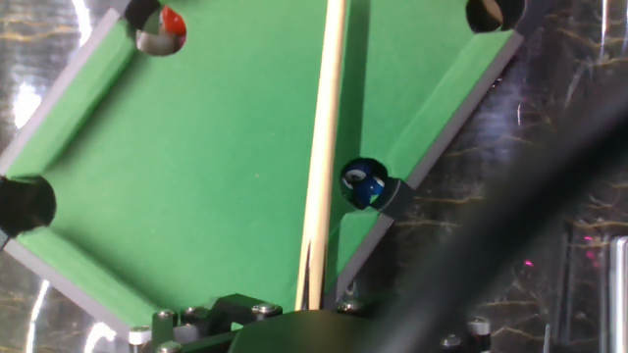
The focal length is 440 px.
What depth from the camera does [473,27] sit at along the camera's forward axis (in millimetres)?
306

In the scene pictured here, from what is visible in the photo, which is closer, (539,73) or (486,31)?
(486,31)

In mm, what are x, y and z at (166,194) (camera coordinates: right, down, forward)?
(-102, 15, 300)

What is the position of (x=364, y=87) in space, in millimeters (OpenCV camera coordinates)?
(32, -58, 302)

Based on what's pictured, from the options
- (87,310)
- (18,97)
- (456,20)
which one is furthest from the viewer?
(18,97)

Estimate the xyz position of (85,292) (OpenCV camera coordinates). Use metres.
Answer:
(-0.145, 0.075, 0.279)

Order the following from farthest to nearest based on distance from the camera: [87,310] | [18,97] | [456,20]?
[18,97], [456,20], [87,310]

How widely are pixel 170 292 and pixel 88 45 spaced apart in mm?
169

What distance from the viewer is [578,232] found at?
1.148 feet

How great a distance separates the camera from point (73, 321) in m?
0.35

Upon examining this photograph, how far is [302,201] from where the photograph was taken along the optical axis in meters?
0.30

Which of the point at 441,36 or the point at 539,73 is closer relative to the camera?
the point at 441,36

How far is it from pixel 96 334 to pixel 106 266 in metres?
0.09

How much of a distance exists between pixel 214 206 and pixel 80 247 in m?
0.09

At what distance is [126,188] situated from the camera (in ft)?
0.98

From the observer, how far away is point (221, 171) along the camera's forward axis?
300 millimetres

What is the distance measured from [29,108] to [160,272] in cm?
17.8

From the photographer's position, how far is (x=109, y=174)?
0.30 metres

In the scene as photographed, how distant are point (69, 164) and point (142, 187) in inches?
2.01

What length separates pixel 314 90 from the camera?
0.991ft

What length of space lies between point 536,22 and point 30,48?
1.231ft

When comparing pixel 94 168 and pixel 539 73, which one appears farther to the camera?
pixel 539 73

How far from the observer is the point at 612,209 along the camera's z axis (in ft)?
1.15
